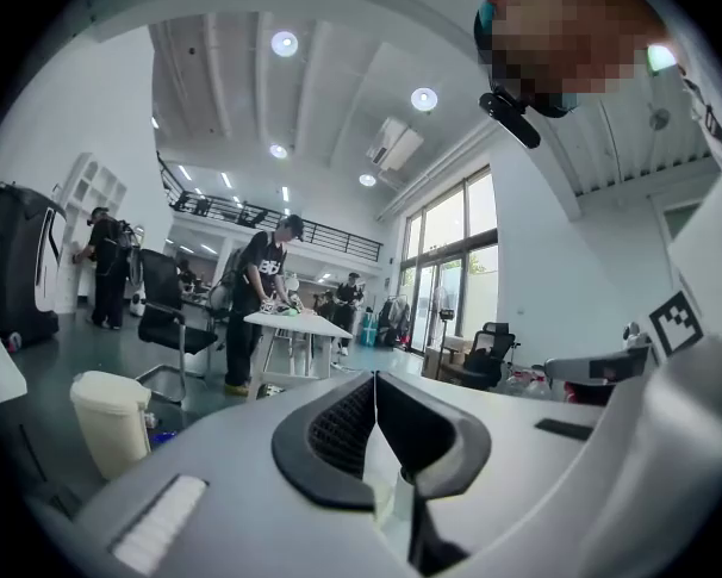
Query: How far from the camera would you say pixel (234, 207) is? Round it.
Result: 5.2 meters
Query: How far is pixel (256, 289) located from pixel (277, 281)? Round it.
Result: 0.3 meters
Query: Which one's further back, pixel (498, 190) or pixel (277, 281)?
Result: pixel (498, 190)
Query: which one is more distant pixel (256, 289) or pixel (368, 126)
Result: pixel (368, 126)
